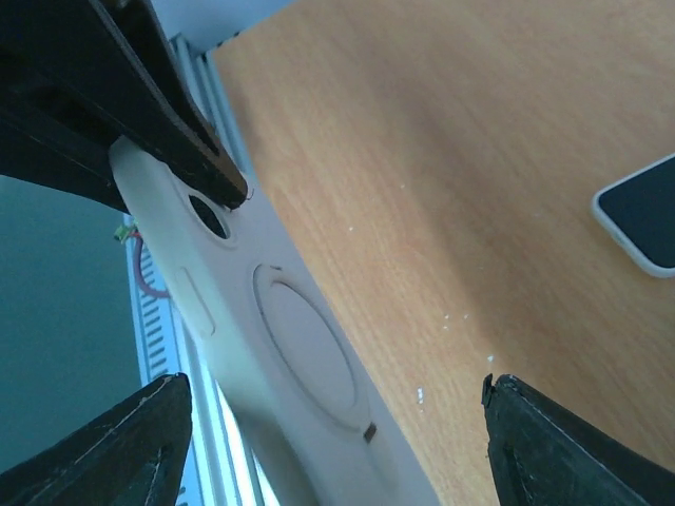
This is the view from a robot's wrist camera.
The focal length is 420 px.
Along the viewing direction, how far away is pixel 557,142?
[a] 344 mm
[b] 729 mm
a
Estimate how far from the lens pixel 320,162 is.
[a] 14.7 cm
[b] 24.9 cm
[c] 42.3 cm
c
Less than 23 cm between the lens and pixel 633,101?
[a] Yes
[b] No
b
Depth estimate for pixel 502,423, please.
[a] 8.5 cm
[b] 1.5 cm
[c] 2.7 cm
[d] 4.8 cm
a
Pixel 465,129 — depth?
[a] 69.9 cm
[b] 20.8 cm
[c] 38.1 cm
c
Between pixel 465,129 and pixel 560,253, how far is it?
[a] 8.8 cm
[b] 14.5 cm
b
